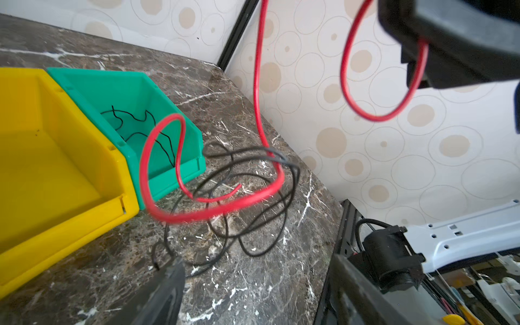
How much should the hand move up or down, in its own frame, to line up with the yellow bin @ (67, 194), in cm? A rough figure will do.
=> 4 down
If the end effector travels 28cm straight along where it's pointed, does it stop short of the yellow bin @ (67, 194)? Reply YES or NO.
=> NO
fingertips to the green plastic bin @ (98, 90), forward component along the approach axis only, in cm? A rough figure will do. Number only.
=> 22
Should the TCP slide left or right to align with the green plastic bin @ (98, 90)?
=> left
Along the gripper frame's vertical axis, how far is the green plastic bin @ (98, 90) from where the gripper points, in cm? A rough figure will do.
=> 6 up
